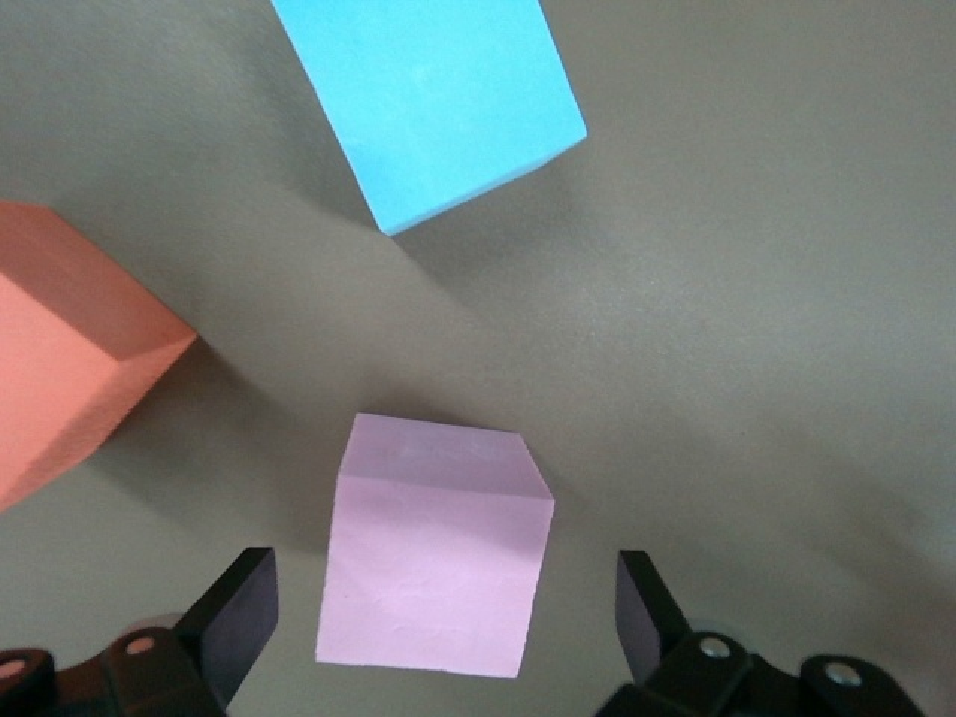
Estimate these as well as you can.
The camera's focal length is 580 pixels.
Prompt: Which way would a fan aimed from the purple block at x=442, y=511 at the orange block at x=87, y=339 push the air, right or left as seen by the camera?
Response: left

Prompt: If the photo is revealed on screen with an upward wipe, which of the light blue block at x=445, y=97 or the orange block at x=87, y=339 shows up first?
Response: the orange block

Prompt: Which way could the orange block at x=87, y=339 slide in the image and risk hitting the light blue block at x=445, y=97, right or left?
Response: right

